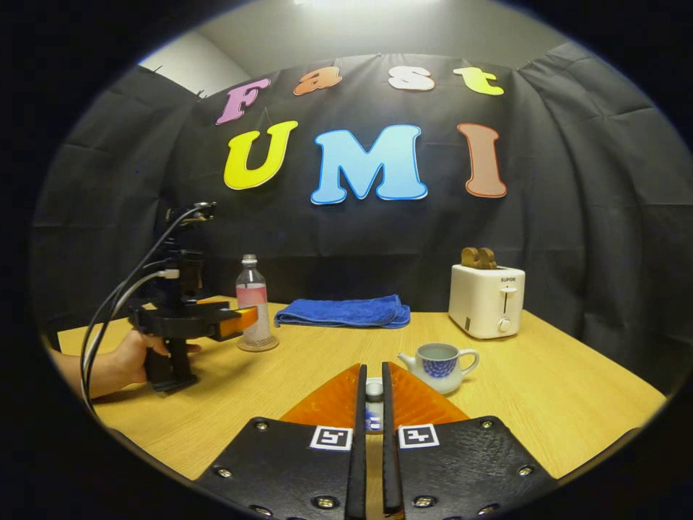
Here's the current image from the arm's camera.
Q: What is the depth value of the surface at <347, 340>? (Unit: meters)
A: The surface at <347, 340> is at a depth of 0.469 m.
Q: the depth at the surface at <429, 212>? (Unit: meters)
A: Judging by eye, the surface at <429, 212> is 0.632 m from the camera.
Q: What is the depth value of the surface at <250, 289>? (Unit: meters)
A: The distance from the camera to the surface at <250, 289> is 0.388 m.
